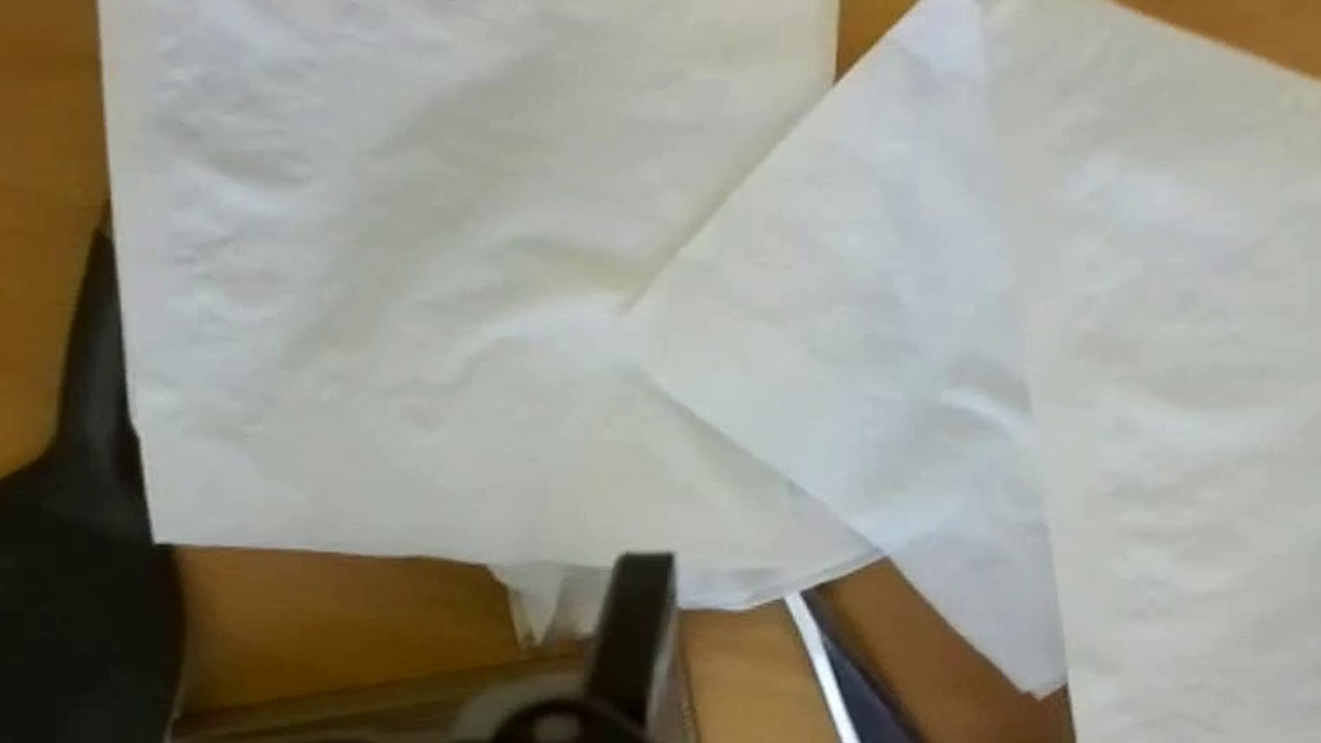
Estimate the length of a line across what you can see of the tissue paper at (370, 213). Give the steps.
True size ≈ 13.6 cm
Opposite edges: (117, 227), (723, 195)
Apparent size = sqrt((723 - 117)^2 + (227 - 195)^2) = 607 px
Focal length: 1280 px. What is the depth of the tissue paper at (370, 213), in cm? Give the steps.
Depth = focal length * true size / apparent size = 1280 * 13.6 / 607 = 28.7 cm
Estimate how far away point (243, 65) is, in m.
0.28
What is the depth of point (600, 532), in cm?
33.3
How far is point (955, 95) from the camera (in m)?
0.28
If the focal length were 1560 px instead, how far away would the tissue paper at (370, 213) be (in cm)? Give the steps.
Depth = focal length * true size / apparent size = 1560 * 13.6 / 607 = 35.0 cm
